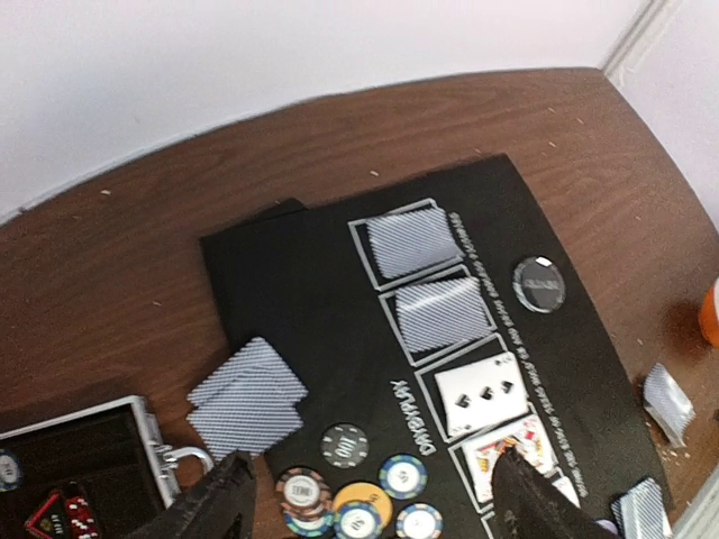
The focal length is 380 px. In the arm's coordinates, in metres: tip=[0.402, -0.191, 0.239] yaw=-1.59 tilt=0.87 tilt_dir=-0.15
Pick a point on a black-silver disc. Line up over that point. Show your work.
Black-silver disc: pixel (345, 446)
Where the gripper would land: (335, 450)
Offset right in the image ≈ 0.008 m
Offset up in the image ≈ 0.004 m
Image right, in the arm's axes = (cos(yaw), sin(yaw)) = (cos(-1.59), sin(-1.59)) = (-0.019, -1.000)
Image up, in the arm's axes = (-sin(yaw), cos(yaw)) = (1.000, -0.019)
Move = offset right × image right + offset up × image up = 0.008 × (-0.019, -1.000) + 0.004 × (1.000, -0.019) = (0.004, -0.008) m
Goal = tip + move = (0.402, -0.191) + (0.004, -0.008) = (0.406, -0.199) m
Distance to move = √(0.004² + (-0.008)²) = 0.009 m
Lined up already (within 0.02 m)? 0.009 < 0.02, so yes
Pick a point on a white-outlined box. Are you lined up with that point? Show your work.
White-outlined box: pixel (455, 272)
Where the gripper would land: (335, 450)
Offset right in the image ≈ 0.113 m
Offset up in the image ≈ 0.170 m
Image right, in the arm's axes = (cos(yaw), sin(yaw)) = (cos(-1.59), sin(-1.59)) = (-0.019, -1.000)
Image up, in the arm's axes = (-sin(yaw), cos(yaw)) = (1.000, -0.019)
Move = offset right × image right + offset up × image up = 0.113 × (-0.019, -1.000) + 0.170 × (1.000, -0.019) = (0.168, -0.116) m
Goal = tip + move = (0.402, -0.191) + (0.168, -0.116) = (0.570, -0.307) m
Distance to move = √(0.168² + (-0.116)²) = 0.204 m
Lined up (within 0.02 m)? 0.204 ≥ 0.02, so no
